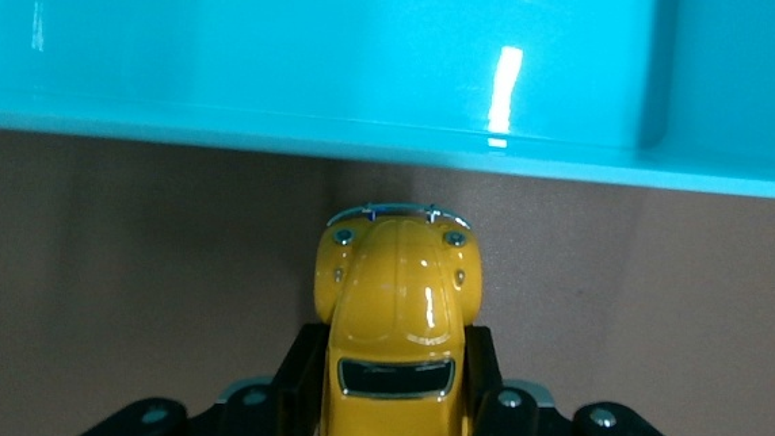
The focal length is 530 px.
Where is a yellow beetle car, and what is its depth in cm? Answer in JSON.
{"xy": [399, 266], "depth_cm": 13.6}
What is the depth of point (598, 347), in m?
0.227
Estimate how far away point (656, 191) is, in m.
0.225
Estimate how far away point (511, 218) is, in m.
0.219
